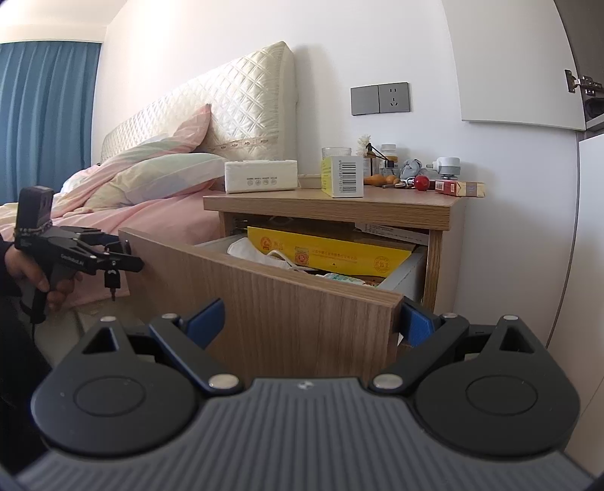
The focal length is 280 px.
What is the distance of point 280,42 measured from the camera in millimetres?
750

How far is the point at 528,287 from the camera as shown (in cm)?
55.7

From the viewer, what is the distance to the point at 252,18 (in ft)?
2.833

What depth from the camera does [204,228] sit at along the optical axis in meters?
0.572

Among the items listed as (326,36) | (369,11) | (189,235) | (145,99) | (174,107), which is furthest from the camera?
(145,99)

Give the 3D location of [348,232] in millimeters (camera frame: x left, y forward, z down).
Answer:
(-60, 403, -2)

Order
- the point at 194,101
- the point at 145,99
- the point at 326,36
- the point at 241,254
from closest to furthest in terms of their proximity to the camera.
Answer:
the point at 241,254
the point at 326,36
the point at 194,101
the point at 145,99

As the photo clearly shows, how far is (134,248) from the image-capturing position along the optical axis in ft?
1.016

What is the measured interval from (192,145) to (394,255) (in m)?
0.751

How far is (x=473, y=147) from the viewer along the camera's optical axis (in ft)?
1.930

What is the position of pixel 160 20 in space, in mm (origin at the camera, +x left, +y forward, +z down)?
(942, 1223, -1376)

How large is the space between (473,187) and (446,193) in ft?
0.148

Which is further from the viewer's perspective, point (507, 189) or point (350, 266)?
point (507, 189)

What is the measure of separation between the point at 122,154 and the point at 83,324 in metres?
0.478

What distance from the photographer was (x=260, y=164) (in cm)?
49.9

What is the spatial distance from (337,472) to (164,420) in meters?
0.034

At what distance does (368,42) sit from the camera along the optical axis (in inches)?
26.39

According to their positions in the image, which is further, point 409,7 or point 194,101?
point 194,101

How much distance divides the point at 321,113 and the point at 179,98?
662 millimetres

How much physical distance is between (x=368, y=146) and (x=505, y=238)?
42.7 centimetres

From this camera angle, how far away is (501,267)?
59.8 cm

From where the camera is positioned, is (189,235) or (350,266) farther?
(189,235)

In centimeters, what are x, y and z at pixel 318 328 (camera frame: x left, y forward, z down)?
(-0.5, 12.9, 4.5)
